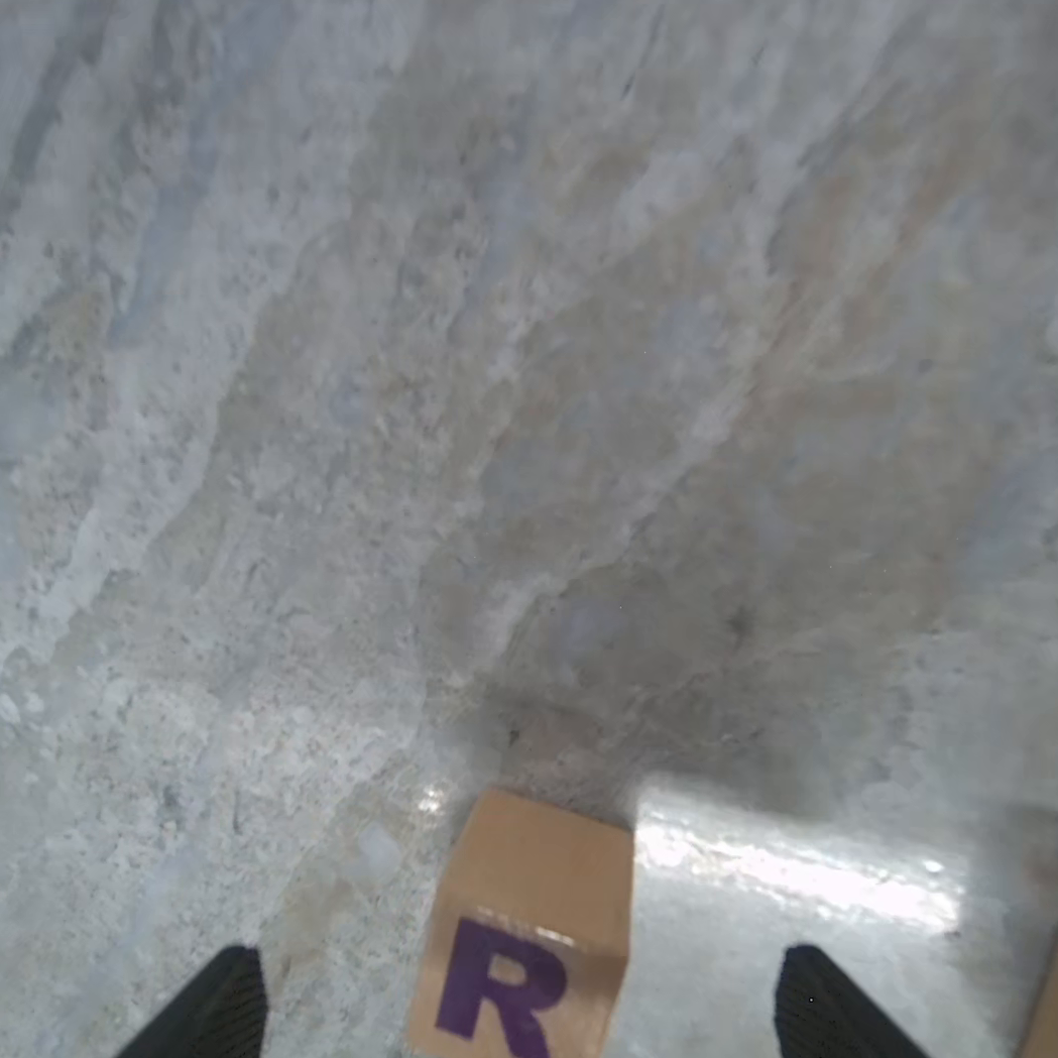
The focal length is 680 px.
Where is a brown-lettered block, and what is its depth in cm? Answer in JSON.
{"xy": [529, 944], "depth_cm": 9.8}
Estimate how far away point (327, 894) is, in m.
0.140
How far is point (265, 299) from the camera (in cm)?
11.6
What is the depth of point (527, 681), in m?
0.121
